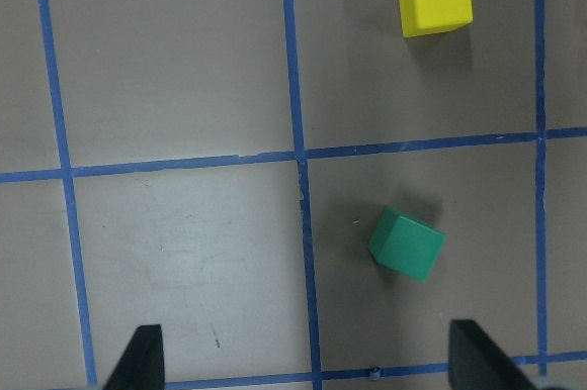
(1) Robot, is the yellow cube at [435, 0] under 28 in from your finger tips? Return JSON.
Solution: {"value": true}
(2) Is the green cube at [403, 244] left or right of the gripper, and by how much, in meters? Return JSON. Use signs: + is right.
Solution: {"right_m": 0.113}
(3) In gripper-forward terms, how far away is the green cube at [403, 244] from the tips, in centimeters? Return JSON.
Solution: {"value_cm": 27.2}
